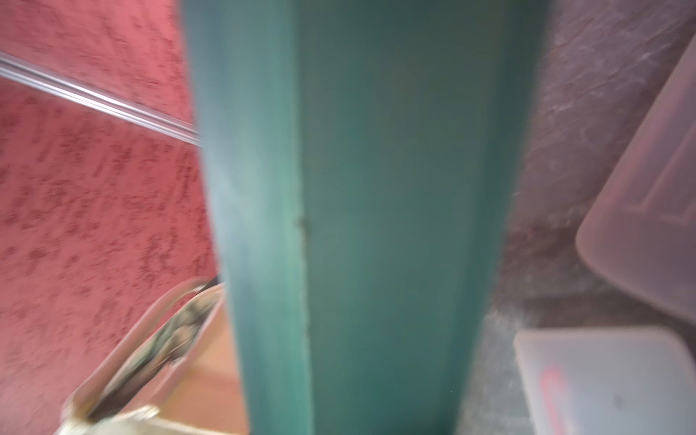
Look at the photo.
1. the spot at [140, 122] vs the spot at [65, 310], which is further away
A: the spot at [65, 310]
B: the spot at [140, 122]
B
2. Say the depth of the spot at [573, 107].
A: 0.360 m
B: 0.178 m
B
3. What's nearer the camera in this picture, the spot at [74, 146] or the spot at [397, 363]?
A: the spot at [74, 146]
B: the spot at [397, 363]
B
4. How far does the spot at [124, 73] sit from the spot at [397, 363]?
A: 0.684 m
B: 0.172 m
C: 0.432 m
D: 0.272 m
A
